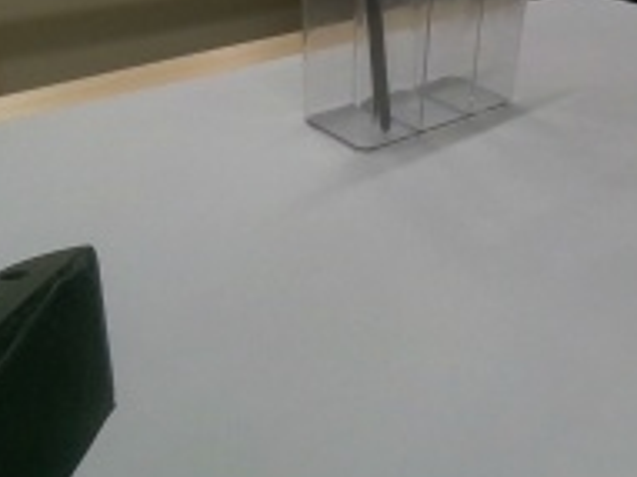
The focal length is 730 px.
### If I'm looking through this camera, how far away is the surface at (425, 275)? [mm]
It's 300 millimeters away.

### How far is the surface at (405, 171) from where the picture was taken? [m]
The depth is 0.378 meters.

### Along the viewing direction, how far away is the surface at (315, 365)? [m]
Approximately 0.254 meters.

